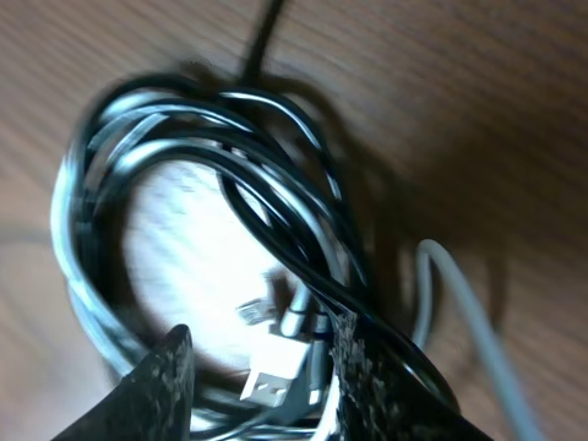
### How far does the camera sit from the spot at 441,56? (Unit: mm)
Its depth is about 102 mm.

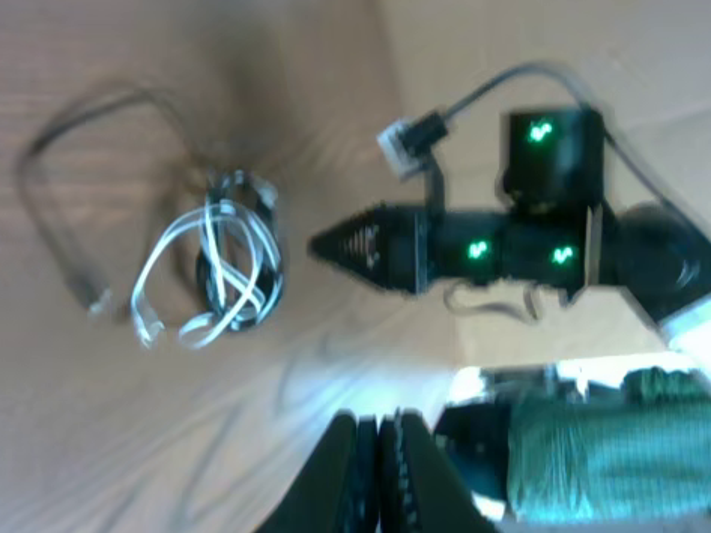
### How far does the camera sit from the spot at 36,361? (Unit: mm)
Its depth is about 300 mm.

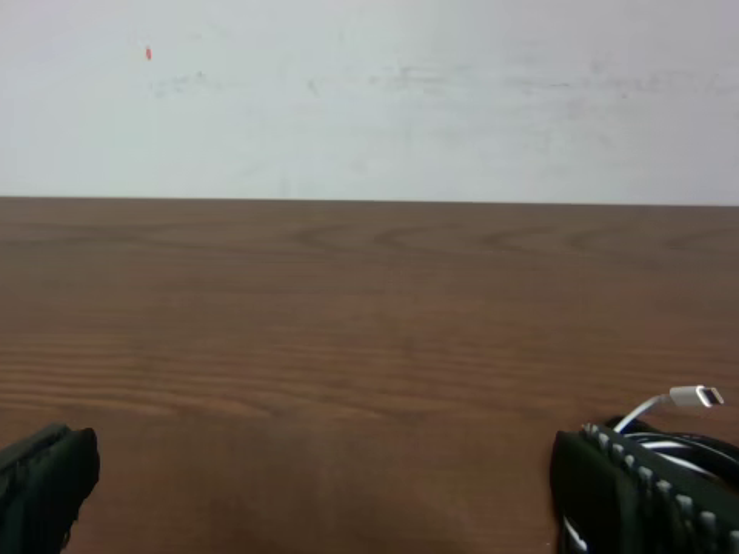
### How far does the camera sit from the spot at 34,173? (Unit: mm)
Its depth is about 572 mm.

